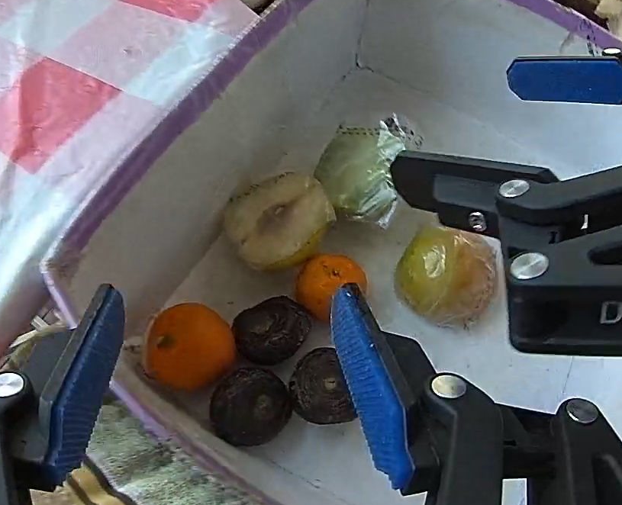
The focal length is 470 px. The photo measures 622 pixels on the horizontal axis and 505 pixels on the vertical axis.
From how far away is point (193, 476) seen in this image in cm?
14.6

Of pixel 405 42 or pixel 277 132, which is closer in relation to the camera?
pixel 277 132

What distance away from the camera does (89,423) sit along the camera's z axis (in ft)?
0.267

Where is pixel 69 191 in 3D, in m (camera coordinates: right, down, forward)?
(-0.090, -0.021, 0.159)

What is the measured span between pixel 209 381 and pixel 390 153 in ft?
0.521

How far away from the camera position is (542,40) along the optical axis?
28.1 cm

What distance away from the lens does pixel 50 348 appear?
0.090 meters

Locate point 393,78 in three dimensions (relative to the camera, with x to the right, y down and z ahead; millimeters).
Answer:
(70, -138, 360)

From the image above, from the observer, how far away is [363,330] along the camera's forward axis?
0.104 meters

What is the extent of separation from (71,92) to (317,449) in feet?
0.691

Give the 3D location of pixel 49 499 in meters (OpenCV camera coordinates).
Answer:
(-0.077, 0.083, 0.118)

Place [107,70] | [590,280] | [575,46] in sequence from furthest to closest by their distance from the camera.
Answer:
1. [575,46]
2. [107,70]
3. [590,280]

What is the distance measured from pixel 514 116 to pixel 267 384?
10.61 inches

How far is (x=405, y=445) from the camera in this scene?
2.92 inches

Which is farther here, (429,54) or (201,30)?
(429,54)

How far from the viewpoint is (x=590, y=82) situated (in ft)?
0.500

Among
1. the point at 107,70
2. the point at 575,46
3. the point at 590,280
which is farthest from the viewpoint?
the point at 575,46

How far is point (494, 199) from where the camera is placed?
0.356ft

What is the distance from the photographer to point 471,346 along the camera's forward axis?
263mm

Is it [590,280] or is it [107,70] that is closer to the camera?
[590,280]

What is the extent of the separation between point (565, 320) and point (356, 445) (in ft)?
0.570

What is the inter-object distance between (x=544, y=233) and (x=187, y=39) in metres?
0.186

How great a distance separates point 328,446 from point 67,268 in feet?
0.512
